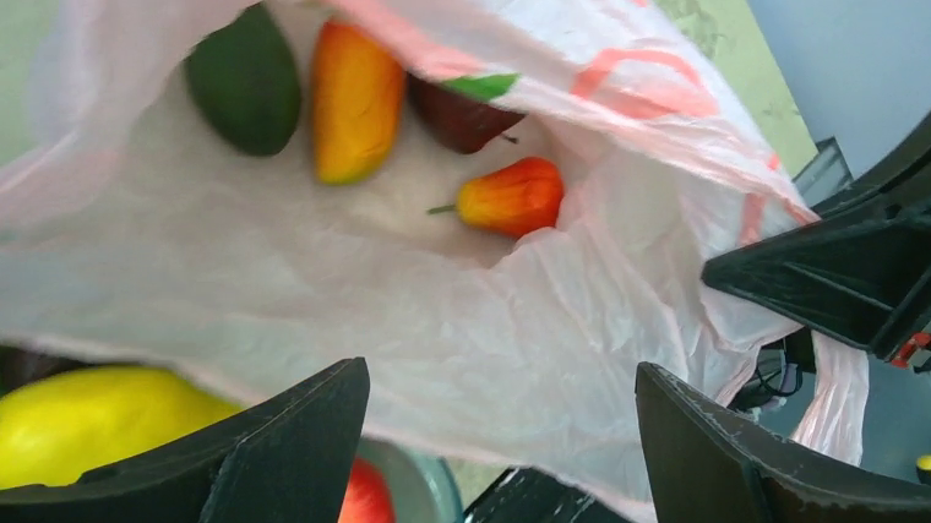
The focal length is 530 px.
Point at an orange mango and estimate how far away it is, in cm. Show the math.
Location: (354, 97)
Opposite edges: (312, 101), (402, 101)
Span in the image = 402 − 312 = 90 px
True span ≈ 5.2 cm
Distance from the camera = focal length × true span / span in the image = 530 × 5.2 / 90 = 30.6 cm
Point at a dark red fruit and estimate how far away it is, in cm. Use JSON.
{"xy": [458, 110], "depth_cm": 33.2}
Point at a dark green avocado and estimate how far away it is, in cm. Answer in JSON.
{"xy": [244, 80], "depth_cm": 27.1}
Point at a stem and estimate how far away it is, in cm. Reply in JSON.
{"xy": [442, 210], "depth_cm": 37.4}
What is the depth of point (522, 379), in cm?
25.5
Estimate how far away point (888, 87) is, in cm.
56.1
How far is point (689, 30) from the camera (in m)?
0.534
